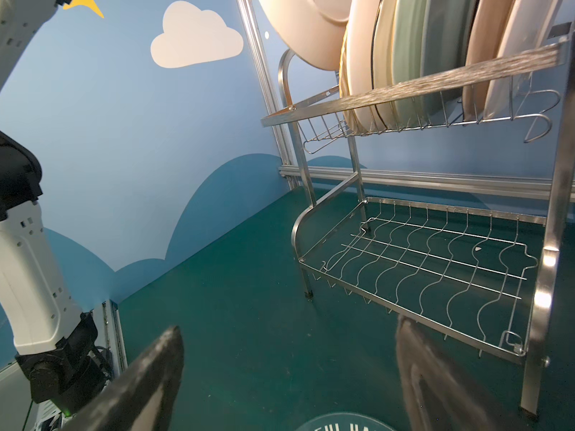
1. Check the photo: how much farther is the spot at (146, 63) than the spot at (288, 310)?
0.162 m
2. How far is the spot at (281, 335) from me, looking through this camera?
0.437 m
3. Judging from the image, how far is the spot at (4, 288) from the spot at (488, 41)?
0.558 m
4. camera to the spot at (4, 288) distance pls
0.298 m
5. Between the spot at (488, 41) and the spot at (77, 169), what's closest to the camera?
the spot at (488, 41)
